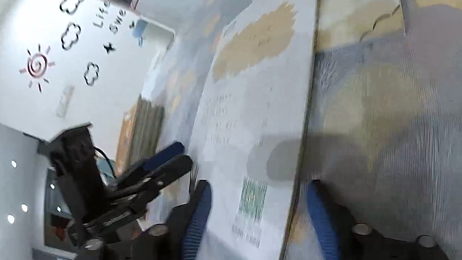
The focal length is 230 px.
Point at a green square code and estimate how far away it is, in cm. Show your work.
Position in the image: (254, 191)
Endpoints: (249, 217), (255, 180)
Size in the image = √((255 − 249)² + (217 − 180)²) = 37 px
Physical size ≈ 2.2 cm
Distance from the camera = focal length × physical size ÷ size in the image = 230 × 2.2 ÷ 37 = 13.7 cm
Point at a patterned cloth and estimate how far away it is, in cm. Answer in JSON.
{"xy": [430, 124], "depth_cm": 6.5}
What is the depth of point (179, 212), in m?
0.085
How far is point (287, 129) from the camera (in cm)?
12.2
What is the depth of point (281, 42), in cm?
15.1
